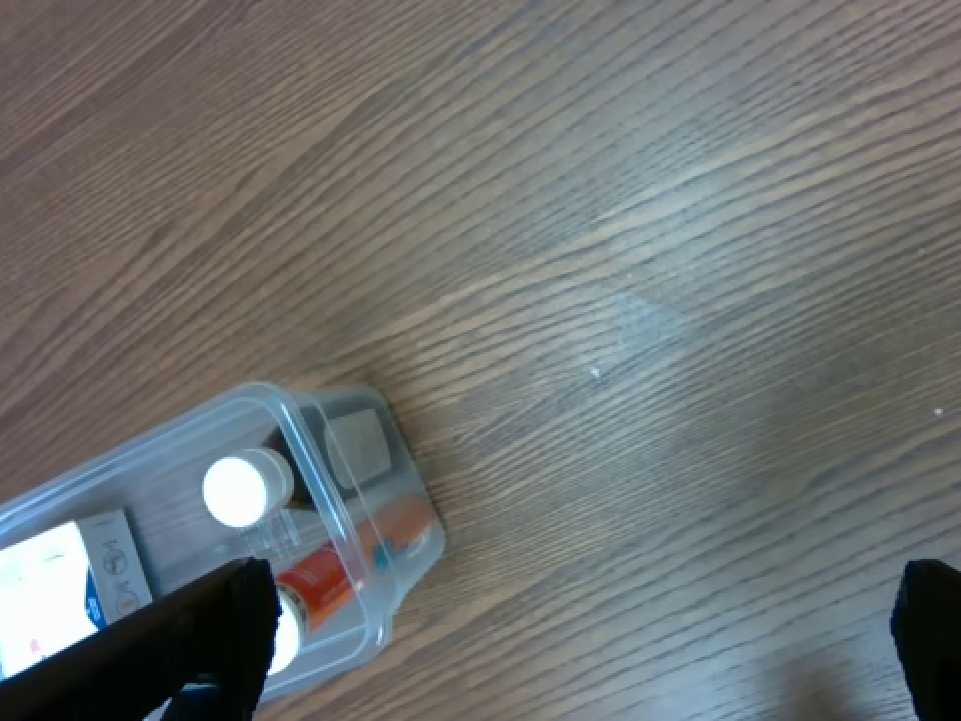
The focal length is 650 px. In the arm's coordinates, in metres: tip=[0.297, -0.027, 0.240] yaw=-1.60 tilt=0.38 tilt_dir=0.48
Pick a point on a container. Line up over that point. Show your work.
Container: pixel (331, 429)
Where the gripper would land: (671, 378)
Error right in the picture: about -0.156 m
Error up in the picture: about -0.022 m
Picture right, in the arm's axes = (cos(yaw), sin(yaw)) = (cos(-1.60), sin(-1.60)) = (-0.029, -1.000)
Picture up, in the arm's axes = (-sin(yaw), cos(yaw)) = (1.000, -0.029)
Move = error right * picture right + error up * picture up = -0.156 * (-0.029, -1.000) + (-0.022) * (1.000, -0.029) = (-0.017, 0.157) m
Target = tip + move = (0.297, -0.027) + (-0.017, 0.157) = (0.280, 0.130) m
Length of the move = sqrt((-0.017)^2 + 0.157^2) = 0.158 m
Lined up before moving (within 0.02 m)? 0.158 >= 0.02, so no
